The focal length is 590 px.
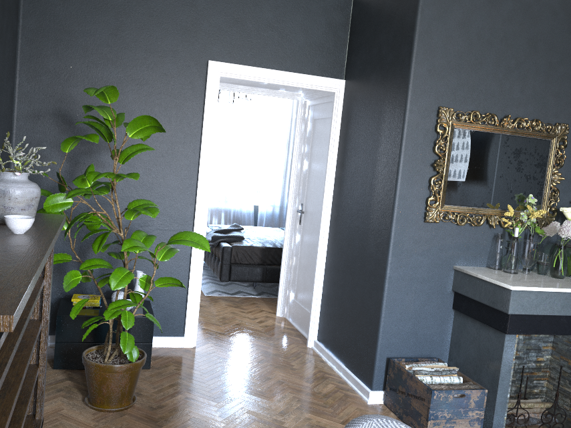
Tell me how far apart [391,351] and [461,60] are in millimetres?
2005

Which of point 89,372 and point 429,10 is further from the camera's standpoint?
point 429,10

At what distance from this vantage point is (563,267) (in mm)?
3972

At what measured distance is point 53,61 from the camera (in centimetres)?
425

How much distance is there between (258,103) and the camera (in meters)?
9.37

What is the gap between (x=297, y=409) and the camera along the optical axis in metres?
3.79

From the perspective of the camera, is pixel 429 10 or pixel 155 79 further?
pixel 155 79

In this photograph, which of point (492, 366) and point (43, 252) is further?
point (492, 366)

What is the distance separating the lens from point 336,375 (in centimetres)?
448

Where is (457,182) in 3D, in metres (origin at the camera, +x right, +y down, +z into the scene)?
(1.16, -0.21, 4.02)

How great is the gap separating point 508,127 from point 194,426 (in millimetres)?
2820

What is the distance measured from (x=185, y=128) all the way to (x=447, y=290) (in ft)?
7.50

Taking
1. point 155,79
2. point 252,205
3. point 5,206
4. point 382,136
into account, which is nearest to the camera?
point 5,206

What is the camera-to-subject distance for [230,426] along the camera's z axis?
136 inches

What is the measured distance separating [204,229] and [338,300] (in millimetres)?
1203

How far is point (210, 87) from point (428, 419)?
282 cm

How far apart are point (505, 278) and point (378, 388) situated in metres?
1.13

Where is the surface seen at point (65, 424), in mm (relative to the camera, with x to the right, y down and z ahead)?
(-1222, 1169, 3266)

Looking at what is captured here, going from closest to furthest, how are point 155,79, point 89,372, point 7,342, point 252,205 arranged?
point 7,342 → point 89,372 → point 155,79 → point 252,205

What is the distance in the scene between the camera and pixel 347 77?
15.9ft

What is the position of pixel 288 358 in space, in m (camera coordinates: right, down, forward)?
(0.03, 1.16, 4.76)

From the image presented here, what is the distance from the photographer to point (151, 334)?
13.7 feet

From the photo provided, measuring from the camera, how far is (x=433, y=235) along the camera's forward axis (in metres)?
4.03
